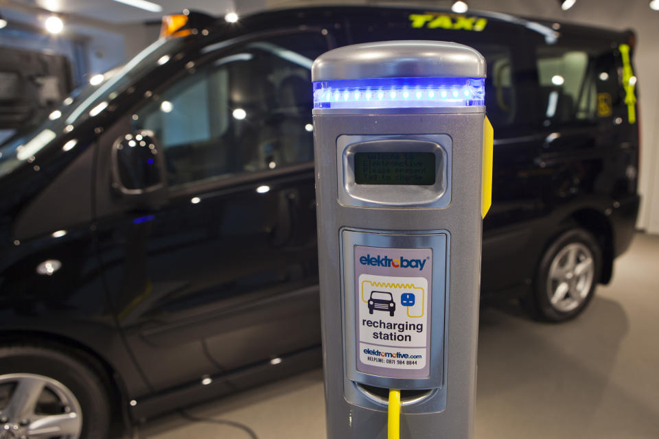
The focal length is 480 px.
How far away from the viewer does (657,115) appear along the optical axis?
4.59 m

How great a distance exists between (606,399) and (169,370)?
181 centimetres

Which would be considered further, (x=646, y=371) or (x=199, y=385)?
(x=646, y=371)

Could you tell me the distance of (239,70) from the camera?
1.79 meters

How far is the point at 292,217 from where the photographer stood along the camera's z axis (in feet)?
5.92

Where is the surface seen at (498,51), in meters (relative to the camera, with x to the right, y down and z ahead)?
(0.80, -0.80, 2.30)

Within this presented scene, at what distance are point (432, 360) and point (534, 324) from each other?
216 centimetres

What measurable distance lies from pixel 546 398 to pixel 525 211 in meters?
0.84

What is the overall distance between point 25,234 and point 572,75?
8.39 ft

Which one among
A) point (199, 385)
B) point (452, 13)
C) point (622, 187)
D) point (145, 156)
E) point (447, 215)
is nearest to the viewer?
point (447, 215)

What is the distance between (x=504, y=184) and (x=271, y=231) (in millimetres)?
1107

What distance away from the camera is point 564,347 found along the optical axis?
2.51m

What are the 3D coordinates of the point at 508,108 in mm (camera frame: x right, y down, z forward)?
(844, -524, 2285)

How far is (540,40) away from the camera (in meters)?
2.43

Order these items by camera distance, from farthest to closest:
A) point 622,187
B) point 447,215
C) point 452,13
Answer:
point 622,187 > point 452,13 > point 447,215

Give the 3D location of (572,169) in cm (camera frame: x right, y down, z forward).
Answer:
(122, -25, 243)

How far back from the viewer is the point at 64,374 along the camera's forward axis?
60.9 inches

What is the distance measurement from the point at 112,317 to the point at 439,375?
1.15 metres

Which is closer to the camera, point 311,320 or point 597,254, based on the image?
point 311,320

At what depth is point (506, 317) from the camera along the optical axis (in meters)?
2.85

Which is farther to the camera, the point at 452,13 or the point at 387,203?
the point at 452,13

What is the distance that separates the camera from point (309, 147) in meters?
1.89

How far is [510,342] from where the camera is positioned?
2.56 meters
